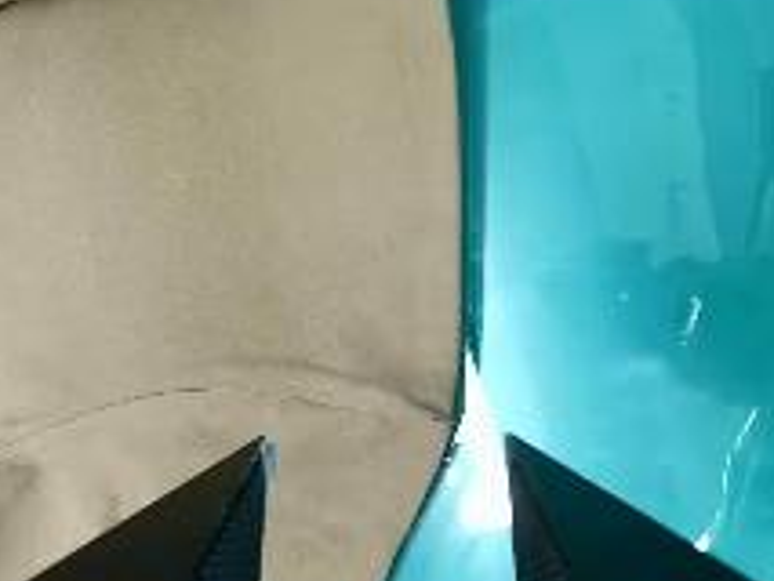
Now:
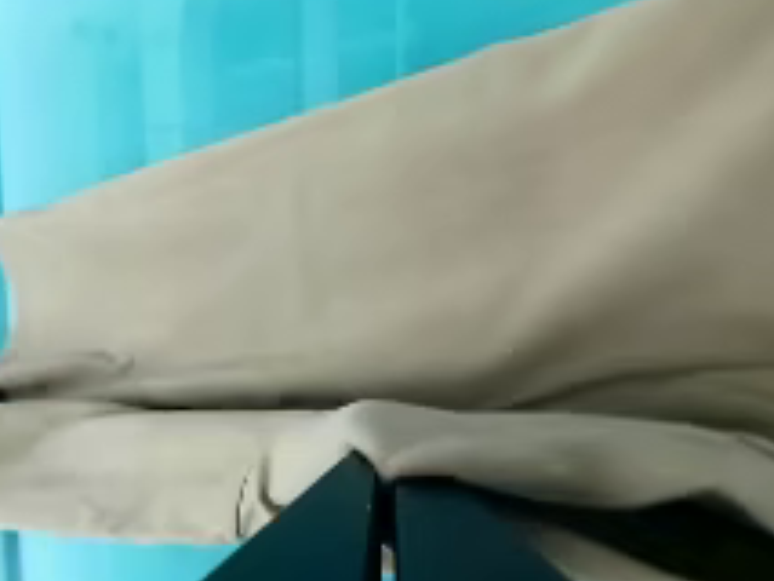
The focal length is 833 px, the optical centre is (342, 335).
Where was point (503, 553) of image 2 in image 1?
on the gripper
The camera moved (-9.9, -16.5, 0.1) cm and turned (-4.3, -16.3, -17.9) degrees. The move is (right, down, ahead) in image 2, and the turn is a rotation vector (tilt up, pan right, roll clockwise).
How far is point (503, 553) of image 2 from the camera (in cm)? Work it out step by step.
Match in image 1: it moves with the camera, so can't triangulate
Depth: about 11.5 cm
